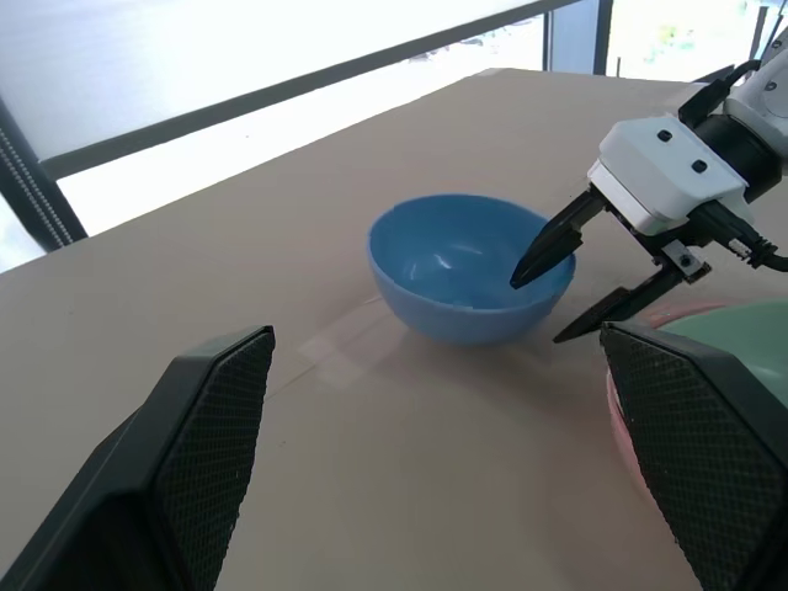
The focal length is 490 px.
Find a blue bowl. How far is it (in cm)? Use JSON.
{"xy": [445, 253], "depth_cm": 37.9}
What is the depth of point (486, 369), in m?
0.303
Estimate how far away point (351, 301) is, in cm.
38.6
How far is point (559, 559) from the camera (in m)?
0.208
